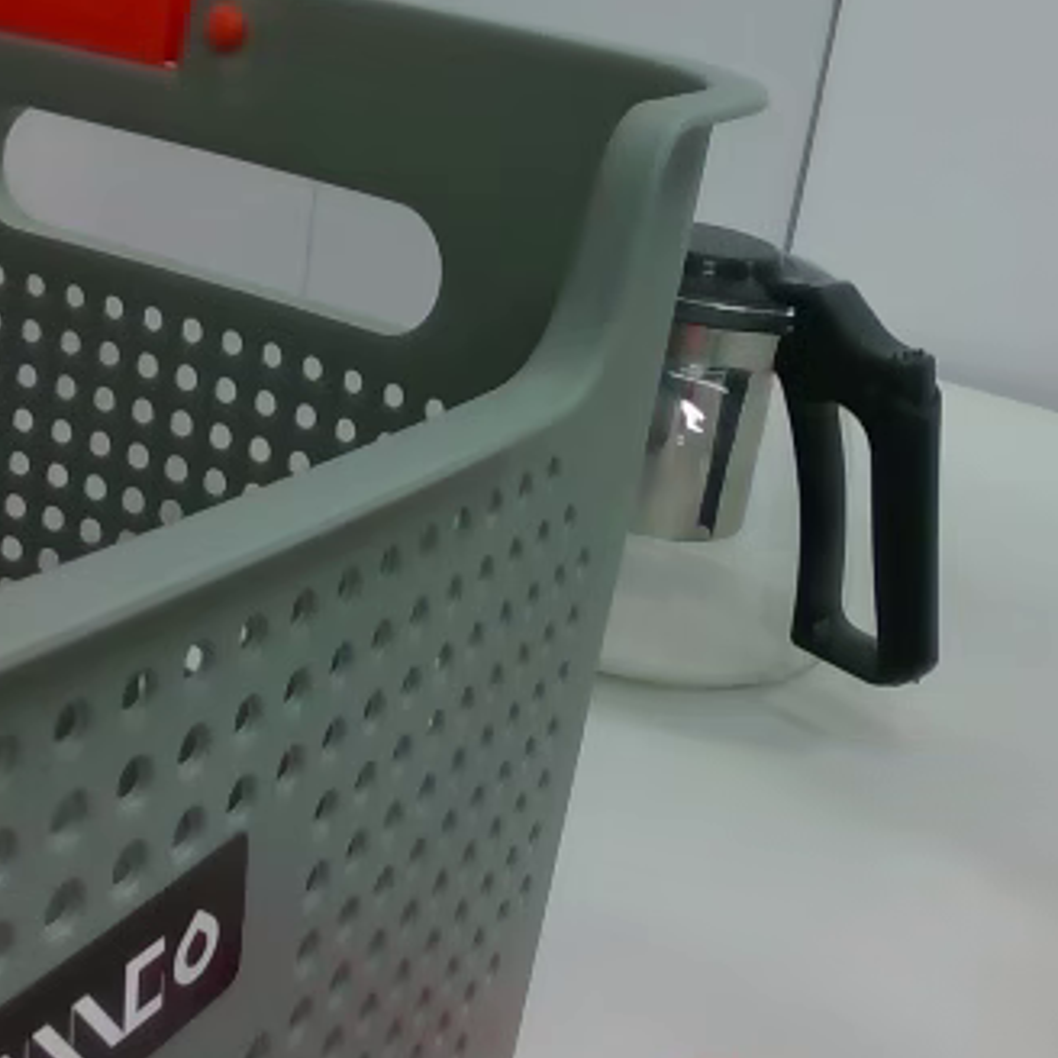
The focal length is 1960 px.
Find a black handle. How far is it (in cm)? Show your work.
Location: (840, 362)
Edges: (853, 288), (877, 681)
Size in pixels = sqrt((877 - 853)**2 + (681 - 288)**2) = 394 px
Real size ~ 10.7 cm
Depth = focal length * real size / size in pixels = 1960 * 10.7 / 394 = 53.2 cm
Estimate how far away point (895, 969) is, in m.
0.44
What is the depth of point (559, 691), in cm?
32.2
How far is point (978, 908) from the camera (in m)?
0.47
